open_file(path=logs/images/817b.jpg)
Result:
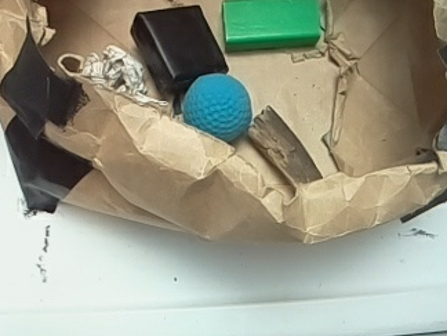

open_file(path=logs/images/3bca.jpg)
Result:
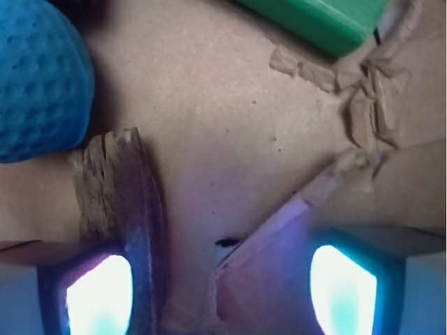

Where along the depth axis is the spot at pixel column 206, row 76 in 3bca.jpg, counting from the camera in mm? 98 mm.
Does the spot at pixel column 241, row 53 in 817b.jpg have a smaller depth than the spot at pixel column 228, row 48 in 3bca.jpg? Nope.
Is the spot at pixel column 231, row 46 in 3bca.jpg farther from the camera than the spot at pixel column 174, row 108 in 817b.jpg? Nope.
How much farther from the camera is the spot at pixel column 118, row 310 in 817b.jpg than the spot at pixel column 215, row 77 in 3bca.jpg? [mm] 181 mm.
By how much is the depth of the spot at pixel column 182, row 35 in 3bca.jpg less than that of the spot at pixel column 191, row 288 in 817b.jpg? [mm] 187 mm.
